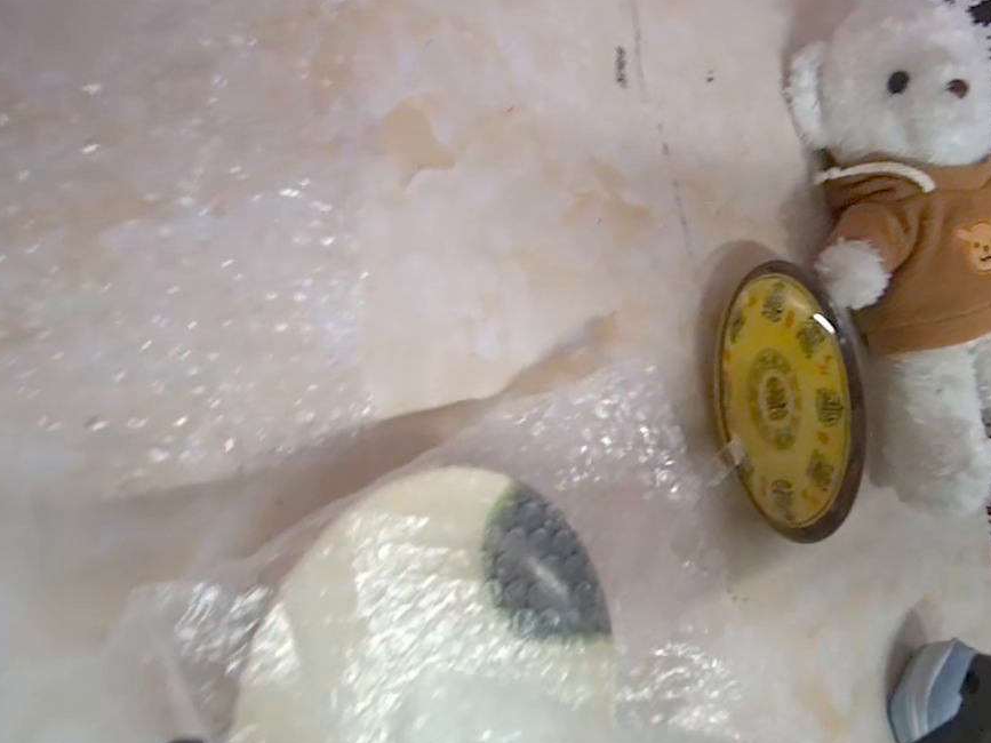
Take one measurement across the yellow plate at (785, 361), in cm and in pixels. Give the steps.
Actual span ≈ 14.9 cm
Opposite edges: (783, 262), (793, 538)
Apparent span = √((793 - 783)² + (538 - 262)²) = 276 px
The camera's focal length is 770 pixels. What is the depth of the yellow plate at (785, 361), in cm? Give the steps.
Depth = focal length × actual span / apparent span = 770 × 14.9 / 276 = 41.6 cm
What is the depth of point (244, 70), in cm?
26.8
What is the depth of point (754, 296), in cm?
44.1
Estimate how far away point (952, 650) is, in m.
0.49
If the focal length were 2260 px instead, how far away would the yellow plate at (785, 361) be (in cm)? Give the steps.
Depth = focal length × actual span / apparent span = 2260 × 14.9 / 276 = 122.0 cm
